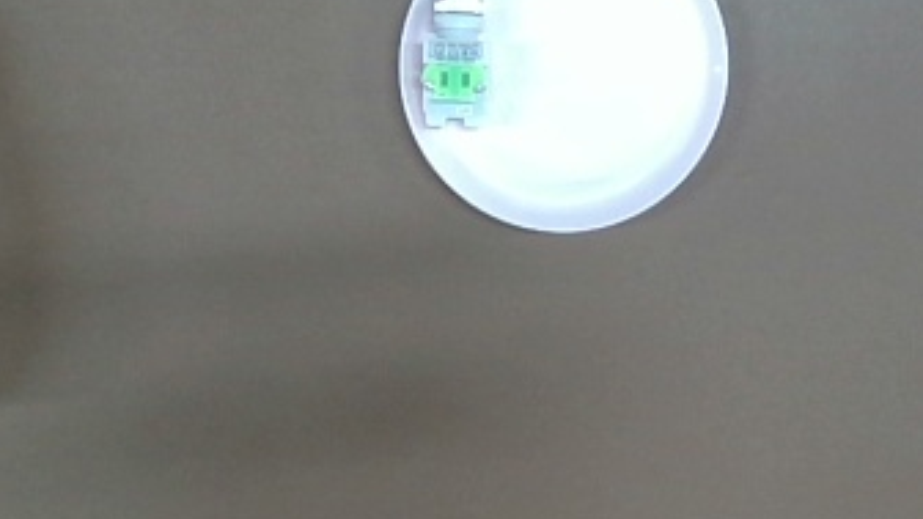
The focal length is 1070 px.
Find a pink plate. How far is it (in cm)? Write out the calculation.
Pixel: (619, 94)
Edge pixels: (399, 67), (729, 67)
Size in the image = 729 - 399 = 330 px
Real size ≈ 18.5 cm
Distance = focal length * real size / size in the image = 1070 * 18.5 / 330 = 60.0 cm
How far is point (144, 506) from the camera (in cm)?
65.4
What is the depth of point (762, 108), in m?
0.612
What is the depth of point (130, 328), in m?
0.638
